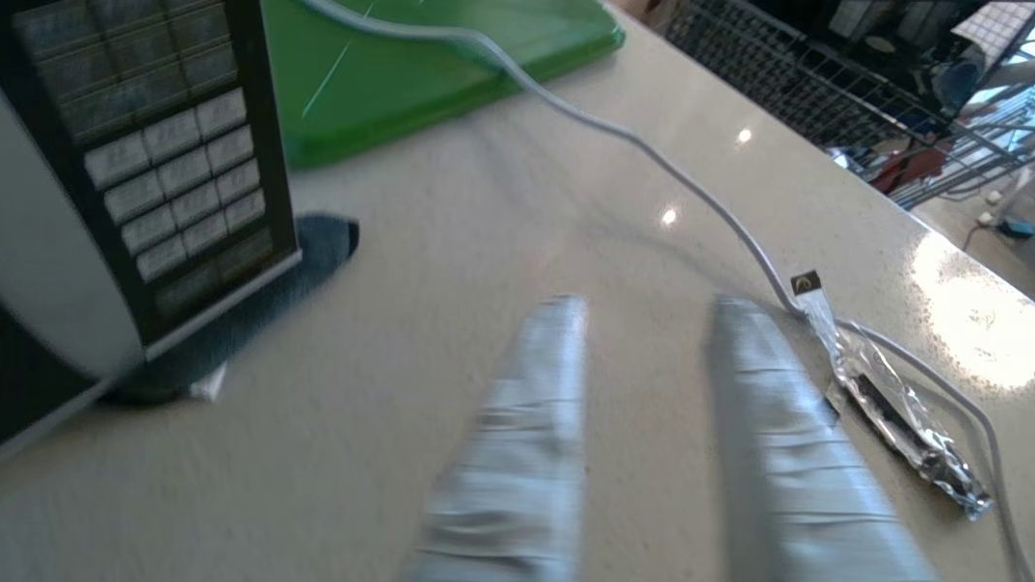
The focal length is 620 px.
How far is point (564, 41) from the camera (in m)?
0.57
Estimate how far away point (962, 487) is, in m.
0.45
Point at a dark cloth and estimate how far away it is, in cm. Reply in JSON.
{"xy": [253, 299], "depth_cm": 36.6}
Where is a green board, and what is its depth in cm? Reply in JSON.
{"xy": [426, 67], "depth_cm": 50.7}
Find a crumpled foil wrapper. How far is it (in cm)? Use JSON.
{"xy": [903, 425], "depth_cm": 47.0}
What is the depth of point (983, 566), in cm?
43.6
